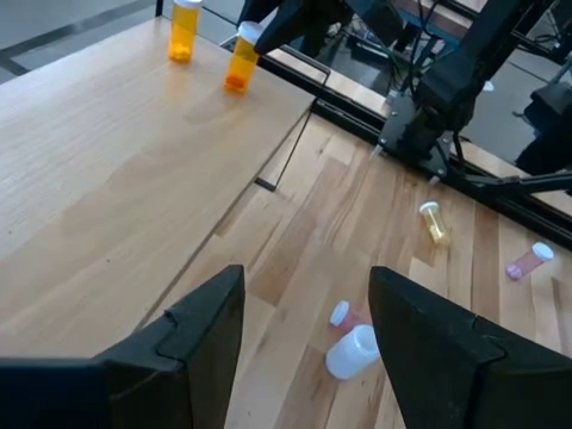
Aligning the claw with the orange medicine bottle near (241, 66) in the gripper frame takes 4.6 cm left and 6.5 cm up.
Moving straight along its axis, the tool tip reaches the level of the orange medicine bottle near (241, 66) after 28.5 cm.
